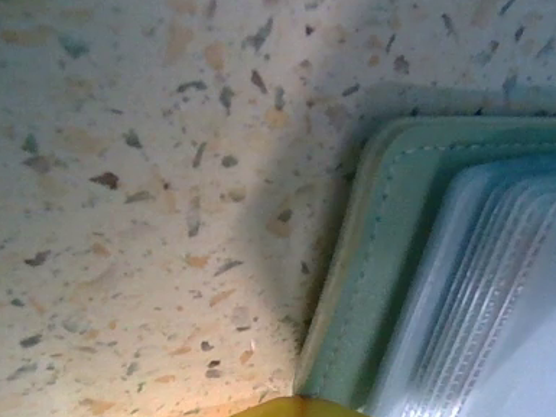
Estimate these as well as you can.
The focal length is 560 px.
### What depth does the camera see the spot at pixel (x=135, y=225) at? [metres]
0.063 metres

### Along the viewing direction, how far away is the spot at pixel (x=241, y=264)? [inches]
2.9 inches

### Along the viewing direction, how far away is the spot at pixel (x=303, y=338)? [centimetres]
8.7 centimetres

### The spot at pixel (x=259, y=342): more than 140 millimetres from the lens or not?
No

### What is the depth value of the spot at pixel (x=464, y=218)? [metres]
0.074 metres

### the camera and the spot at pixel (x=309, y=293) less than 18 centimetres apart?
Yes

